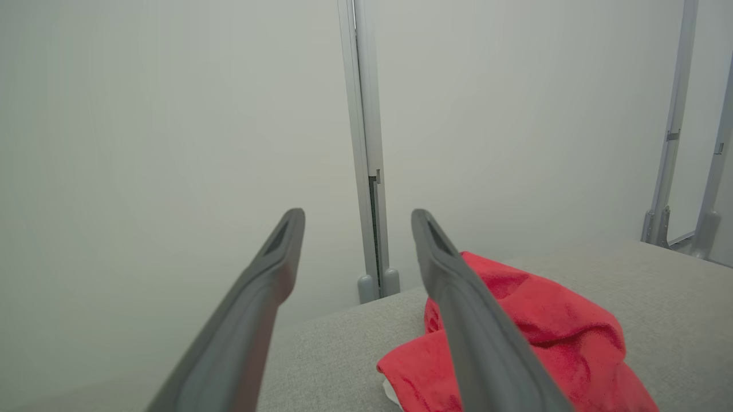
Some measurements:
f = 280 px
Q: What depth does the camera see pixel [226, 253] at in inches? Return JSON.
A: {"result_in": 23.0}
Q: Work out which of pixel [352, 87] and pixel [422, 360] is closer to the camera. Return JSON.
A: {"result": "pixel [422, 360]"}
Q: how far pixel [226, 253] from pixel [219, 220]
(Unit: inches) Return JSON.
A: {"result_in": 2.9}
